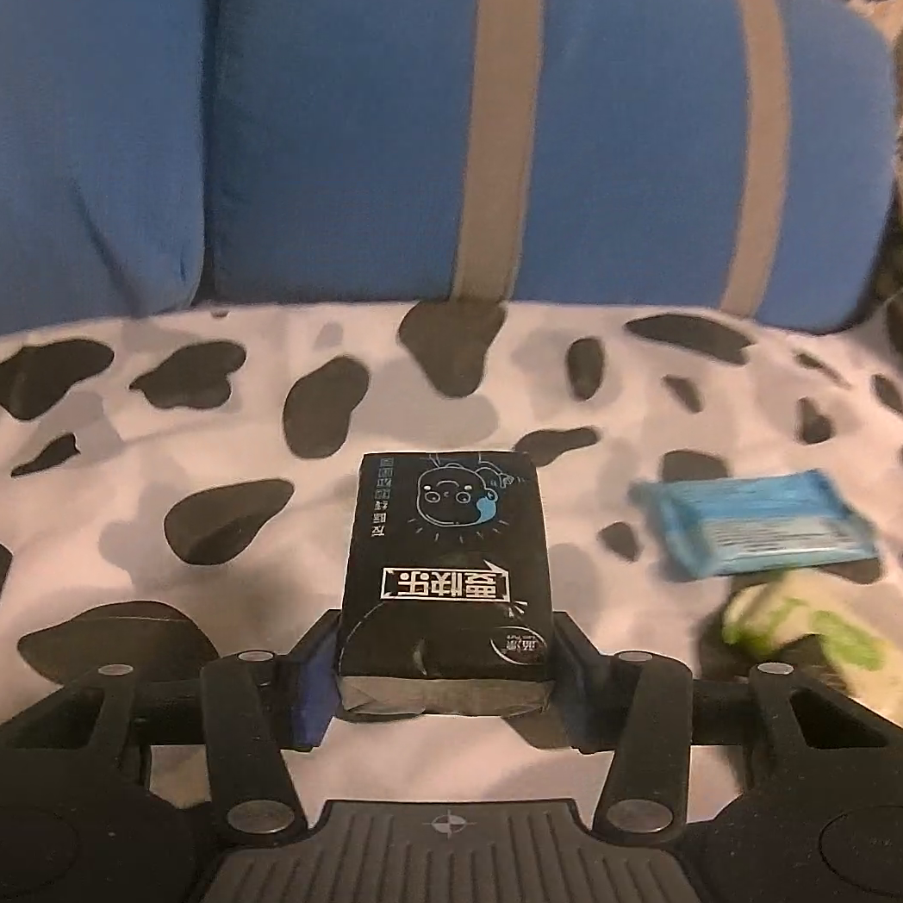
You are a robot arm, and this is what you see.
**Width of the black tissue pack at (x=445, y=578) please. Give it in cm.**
Around 4.4 cm, I'd say.

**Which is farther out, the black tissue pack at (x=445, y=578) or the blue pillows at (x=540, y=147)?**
My answer is the blue pillows.

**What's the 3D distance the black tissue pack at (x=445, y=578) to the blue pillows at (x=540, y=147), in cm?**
Close to 35.2 cm.

